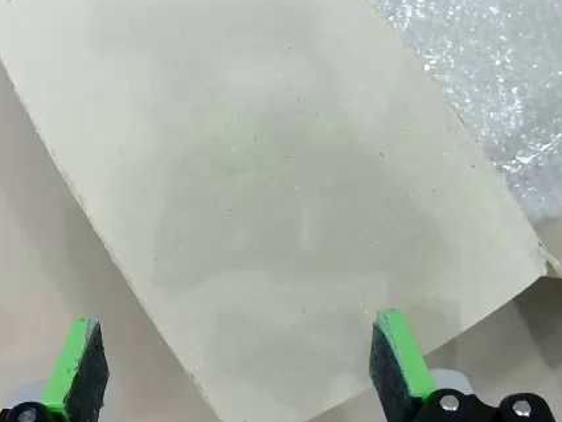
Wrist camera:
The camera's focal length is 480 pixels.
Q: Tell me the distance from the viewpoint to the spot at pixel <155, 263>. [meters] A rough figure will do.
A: Roughly 0.16 m.
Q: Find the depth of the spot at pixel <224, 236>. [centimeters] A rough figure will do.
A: 16 cm or so.
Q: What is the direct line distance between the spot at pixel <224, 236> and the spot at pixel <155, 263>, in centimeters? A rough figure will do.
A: About 3 cm.
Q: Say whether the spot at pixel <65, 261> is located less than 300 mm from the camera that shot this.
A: Yes.
